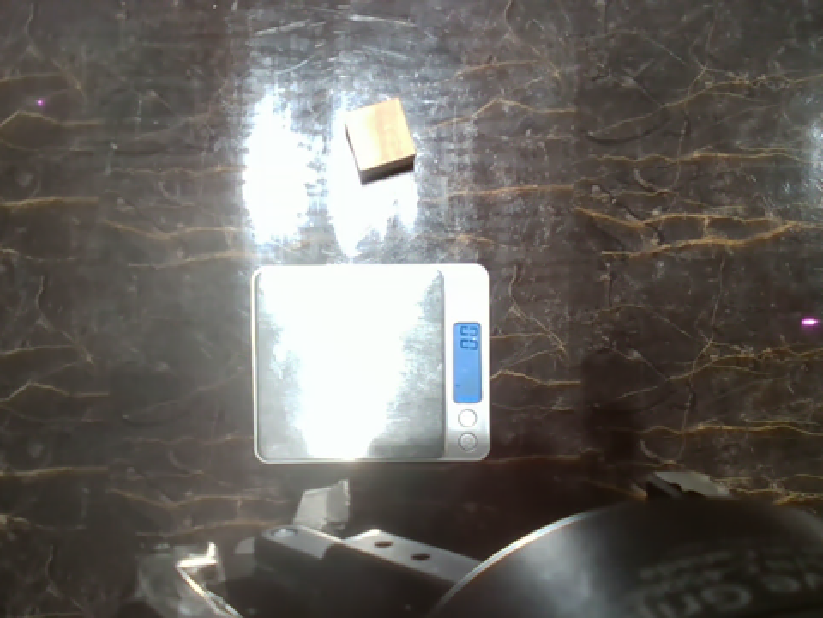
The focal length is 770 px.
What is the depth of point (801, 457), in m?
0.420
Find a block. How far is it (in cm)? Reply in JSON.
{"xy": [376, 126], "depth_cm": 39.4}
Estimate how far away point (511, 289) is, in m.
0.421
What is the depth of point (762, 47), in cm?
41.7
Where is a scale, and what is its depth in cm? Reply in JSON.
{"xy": [369, 332], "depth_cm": 41.8}
